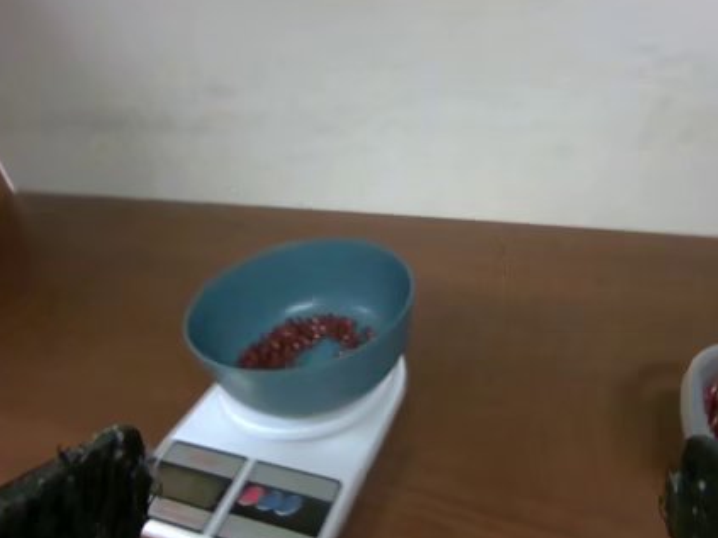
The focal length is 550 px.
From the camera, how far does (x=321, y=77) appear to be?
0.694 m

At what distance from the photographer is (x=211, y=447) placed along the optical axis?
41.7cm

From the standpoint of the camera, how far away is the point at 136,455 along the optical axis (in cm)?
9.8

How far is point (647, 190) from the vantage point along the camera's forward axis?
0.591 metres

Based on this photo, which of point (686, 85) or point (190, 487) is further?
point (686, 85)

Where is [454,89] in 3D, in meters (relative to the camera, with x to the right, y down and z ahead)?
(0.111, -0.209, 0.628)

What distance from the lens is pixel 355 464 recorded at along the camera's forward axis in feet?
1.241

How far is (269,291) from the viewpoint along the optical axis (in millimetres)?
488

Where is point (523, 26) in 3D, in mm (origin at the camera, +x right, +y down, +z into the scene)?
(174, -257, 561)

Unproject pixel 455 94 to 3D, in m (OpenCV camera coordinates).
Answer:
(0.113, -0.204, 0.630)

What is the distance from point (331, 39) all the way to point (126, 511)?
2.131ft

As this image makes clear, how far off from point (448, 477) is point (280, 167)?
0.533 meters

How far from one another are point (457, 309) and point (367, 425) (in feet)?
0.602

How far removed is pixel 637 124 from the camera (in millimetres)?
560

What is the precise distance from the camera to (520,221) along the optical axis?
2.228 ft

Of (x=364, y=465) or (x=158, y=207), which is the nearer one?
(x=364, y=465)

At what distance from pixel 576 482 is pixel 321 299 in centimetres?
25.3

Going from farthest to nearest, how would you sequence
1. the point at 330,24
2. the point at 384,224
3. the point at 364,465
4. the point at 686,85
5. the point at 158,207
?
the point at 158,207 → the point at 384,224 → the point at 330,24 → the point at 686,85 → the point at 364,465

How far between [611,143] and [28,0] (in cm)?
83.2

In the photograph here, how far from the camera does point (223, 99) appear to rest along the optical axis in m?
0.775

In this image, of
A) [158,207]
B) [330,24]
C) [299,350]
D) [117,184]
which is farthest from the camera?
[117,184]

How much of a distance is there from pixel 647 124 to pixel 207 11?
55.2 cm

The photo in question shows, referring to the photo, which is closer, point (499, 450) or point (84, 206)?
point (499, 450)
